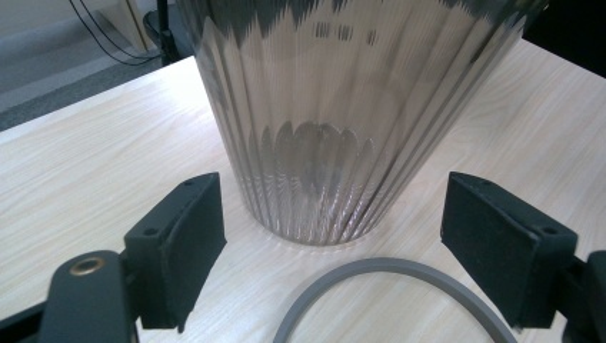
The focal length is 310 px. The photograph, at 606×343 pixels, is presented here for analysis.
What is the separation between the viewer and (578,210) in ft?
1.125

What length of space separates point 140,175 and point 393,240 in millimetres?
275

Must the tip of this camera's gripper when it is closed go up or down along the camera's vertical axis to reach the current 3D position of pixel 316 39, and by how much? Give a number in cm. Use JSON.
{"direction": "up", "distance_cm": 5.5}

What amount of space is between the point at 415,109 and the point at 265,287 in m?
0.206

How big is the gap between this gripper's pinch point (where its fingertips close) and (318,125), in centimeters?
4.9

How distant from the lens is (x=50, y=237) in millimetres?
288

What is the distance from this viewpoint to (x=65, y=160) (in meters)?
0.338

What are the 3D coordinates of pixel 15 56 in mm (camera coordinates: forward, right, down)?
(1378, -1288, -514)

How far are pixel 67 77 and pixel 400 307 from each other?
1620 millimetres

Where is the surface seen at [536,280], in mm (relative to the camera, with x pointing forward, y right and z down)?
(66, 50, 24)

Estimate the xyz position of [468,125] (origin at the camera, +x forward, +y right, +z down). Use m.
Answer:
(0.411, 0.219, -0.062)

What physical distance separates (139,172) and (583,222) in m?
0.487

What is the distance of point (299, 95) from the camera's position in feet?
0.452

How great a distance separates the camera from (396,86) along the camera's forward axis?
0.129 metres

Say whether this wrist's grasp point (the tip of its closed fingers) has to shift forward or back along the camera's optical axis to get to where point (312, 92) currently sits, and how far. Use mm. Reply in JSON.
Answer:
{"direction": "forward", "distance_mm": 21}

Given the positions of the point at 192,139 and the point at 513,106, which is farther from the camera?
the point at 513,106

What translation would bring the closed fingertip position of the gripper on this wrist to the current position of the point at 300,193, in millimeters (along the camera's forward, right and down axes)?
(100, -11, 8)

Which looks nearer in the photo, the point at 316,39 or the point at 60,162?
the point at 316,39

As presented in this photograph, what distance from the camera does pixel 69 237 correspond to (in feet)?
0.949

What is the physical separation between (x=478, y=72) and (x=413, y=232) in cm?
21.3

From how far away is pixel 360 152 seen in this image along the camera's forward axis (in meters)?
0.169

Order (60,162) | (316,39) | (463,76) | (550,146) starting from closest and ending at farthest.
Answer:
(316,39)
(463,76)
(60,162)
(550,146)

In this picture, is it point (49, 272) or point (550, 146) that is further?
point (550, 146)

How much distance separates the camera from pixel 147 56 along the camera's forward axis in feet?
4.716

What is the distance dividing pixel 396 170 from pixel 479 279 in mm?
117

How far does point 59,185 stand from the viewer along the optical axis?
1.051 ft

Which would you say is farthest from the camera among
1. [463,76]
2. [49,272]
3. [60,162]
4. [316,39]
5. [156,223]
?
[60,162]
